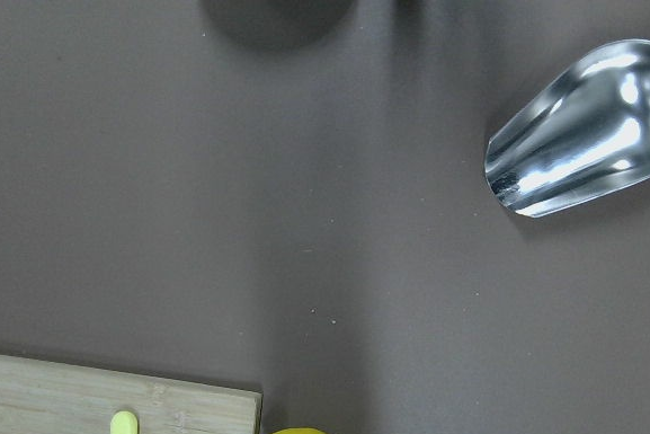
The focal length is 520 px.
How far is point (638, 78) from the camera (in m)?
0.368
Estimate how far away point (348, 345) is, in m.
0.431
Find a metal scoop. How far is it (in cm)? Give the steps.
Location: (620, 115)
Edges: (578, 62), (630, 184)
Size in pixels = sqrt((630 - 578)^2 + (184 - 62)^2) = 133 px
Actual size ≈ 9.6 cm
Distance from the camera = focal length * actual size / size in pixels = 520 * 9.6 / 133 = 37.5 cm
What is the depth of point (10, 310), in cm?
46.4
